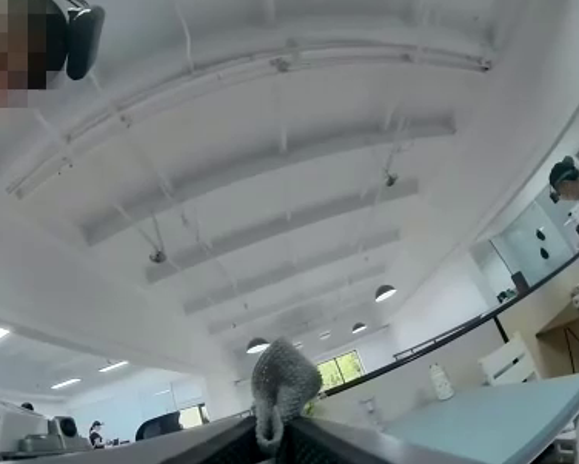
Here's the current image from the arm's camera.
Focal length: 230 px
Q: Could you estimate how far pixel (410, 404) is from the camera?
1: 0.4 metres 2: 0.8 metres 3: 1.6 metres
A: 2
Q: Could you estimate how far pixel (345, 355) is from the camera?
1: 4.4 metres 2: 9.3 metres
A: 1
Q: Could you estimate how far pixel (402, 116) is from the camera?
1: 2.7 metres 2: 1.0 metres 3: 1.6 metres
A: 1
